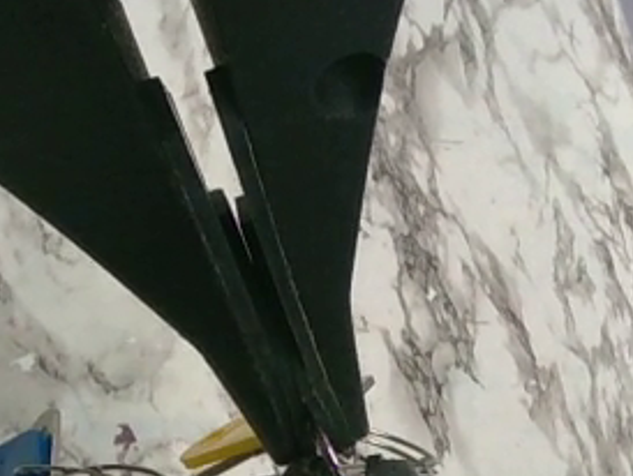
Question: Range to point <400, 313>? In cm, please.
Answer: Around 46.2 cm.

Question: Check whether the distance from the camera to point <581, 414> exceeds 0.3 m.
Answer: Yes.

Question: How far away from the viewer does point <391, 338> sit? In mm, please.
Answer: 451 mm, roughly.

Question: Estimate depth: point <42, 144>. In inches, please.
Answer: It's about 3.4 in away.

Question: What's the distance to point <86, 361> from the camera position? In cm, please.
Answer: 34.9 cm, roughly.

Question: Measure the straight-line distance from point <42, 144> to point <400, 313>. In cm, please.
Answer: I get 38.4 cm.

